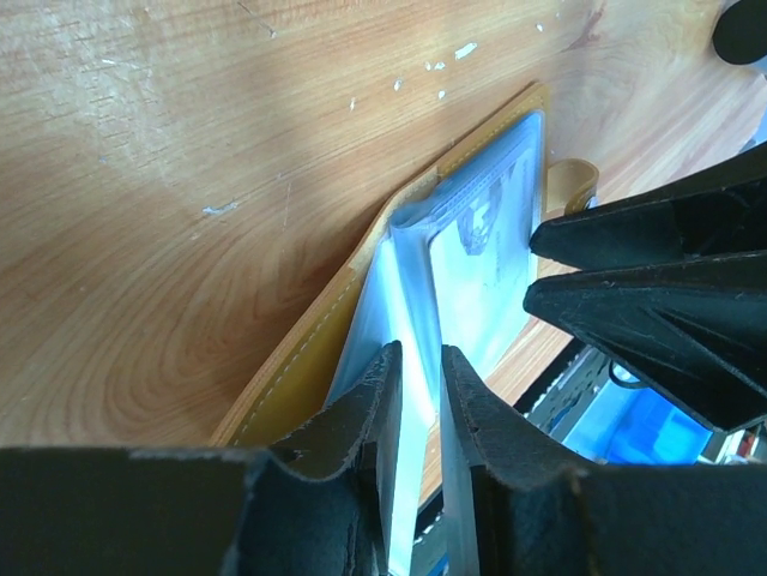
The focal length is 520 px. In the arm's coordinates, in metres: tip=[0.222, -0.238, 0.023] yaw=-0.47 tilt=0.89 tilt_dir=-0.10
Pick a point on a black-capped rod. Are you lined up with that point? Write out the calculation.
Black-capped rod: pixel (761, 34)
Spot straight below the gripper: (374, 326)
Offset right in the picture ≈ 0.281 m
Offset up in the picture ≈ 0.059 m
Picture right, in the arm's axes = (cos(yaw), sin(yaw)) = (cos(-0.47), sin(-0.47)) = (0.892, -0.453)
Picture up, in the arm's axes = (-sin(yaw), cos(yaw)) = (0.453, 0.892)
Move = offset right * picture right + offset up * picture up = 0.281 * (0.892, -0.453) + 0.059 * (0.453, 0.892) = (0.277, -0.075) m
Goal = tip + move = (0.222, -0.238) + (0.277, -0.075) = (0.499, -0.313) m
Length of the move = sqrt(0.277^2 + (-0.075)^2) = 0.287 m
Lined up (within 0.02 m)? 0.287 >= 0.02, so no
